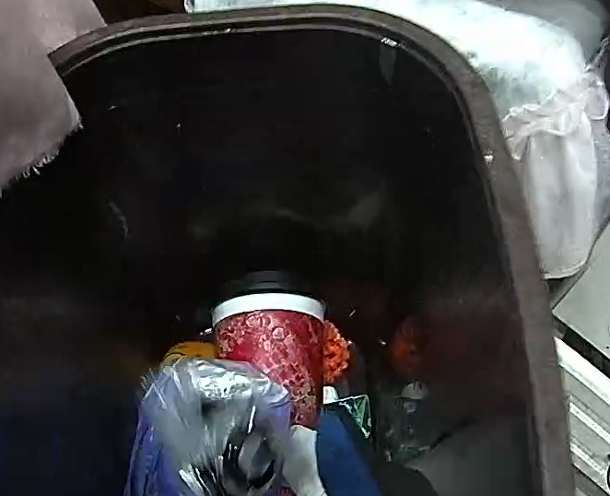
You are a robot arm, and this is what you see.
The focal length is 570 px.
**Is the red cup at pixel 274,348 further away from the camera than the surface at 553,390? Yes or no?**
Yes.

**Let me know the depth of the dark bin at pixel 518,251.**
Around 18.1 centimeters.

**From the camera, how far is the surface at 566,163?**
Around 33.9 centimeters.

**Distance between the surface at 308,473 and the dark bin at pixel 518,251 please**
Around 20.7 centimeters.

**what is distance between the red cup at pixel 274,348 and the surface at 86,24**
Around 23.3 centimeters.

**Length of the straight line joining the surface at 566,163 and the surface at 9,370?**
Around 33.8 centimeters.

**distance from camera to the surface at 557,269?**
Around 40.3 centimeters.

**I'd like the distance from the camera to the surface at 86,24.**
Around 25.6 centimeters.

